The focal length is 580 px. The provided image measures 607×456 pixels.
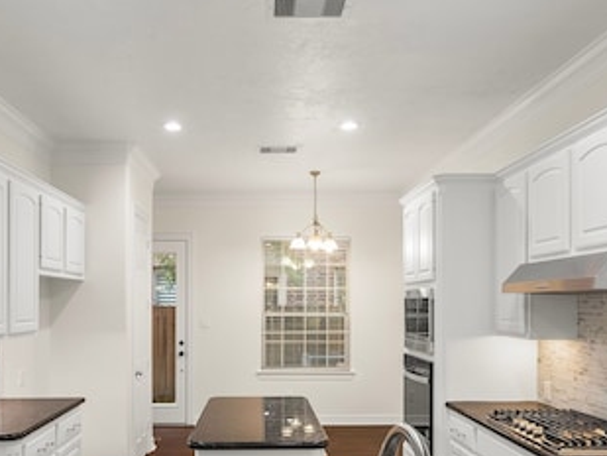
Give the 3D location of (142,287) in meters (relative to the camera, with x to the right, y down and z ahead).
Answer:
(-1.65, 0.62, 5.78)

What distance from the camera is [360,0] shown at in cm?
283

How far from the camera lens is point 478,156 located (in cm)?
507

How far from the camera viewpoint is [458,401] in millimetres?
3918

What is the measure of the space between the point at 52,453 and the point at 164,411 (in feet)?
12.1

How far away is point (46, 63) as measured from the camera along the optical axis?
3399 millimetres

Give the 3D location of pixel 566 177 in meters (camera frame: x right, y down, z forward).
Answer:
(1.34, -0.24, 3.18)

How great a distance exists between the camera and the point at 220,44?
321 cm

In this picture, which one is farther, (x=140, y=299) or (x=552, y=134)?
(x=140, y=299)

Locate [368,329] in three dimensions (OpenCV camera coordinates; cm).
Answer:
(81, 132, 742)

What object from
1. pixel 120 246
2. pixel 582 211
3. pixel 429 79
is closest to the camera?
pixel 582 211

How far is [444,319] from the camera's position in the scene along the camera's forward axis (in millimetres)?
3995

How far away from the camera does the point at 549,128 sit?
3977mm

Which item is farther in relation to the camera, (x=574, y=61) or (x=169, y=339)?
(x=169, y=339)

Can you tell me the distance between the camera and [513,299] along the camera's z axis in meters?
3.75

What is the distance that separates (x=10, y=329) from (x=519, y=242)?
10.5 ft

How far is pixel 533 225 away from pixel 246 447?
6.87 ft

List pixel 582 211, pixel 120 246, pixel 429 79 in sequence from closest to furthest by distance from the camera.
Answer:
pixel 582 211 < pixel 429 79 < pixel 120 246

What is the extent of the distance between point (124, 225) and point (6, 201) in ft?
5.15

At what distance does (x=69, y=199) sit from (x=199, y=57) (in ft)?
5.99

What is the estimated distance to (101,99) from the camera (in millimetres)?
3973

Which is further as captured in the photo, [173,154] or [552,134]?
[173,154]

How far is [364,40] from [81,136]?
2.70 metres
